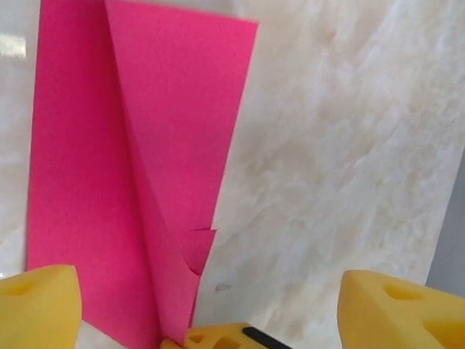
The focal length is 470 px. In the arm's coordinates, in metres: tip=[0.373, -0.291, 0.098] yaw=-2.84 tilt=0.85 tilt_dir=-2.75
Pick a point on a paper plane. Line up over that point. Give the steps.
Paper plane: at (131, 175)
Spot straight below the gripper: (9, 161)
Offset right in the picture ≈ 0.045 m
Offset up in the picture ≈ -0.023 m
Picture right, in the arm's axes = (cos(yaw), sin(yaw)) = (cos(-2.84), sin(-2.84)) = (-0.955, -0.297)
Picture up, in the arm's axes = (-sin(yaw), cos(yaw)) = (0.297, -0.955)
Move = offset right × picture right + offset up × picture up = 0.045 × (-0.955, -0.297) + (-0.023) × (0.297, -0.955) = (-0.050, 0.009) m
Goal = tip + move = (0.373, -0.291) + (-0.050, 0.009) = (0.323, -0.282) m
Distance to move = √((-0.050)² + 0.009²) = 0.051 m
Lined up before the move (within 0.02 m)? 0.051 ≥ 0.02, so no
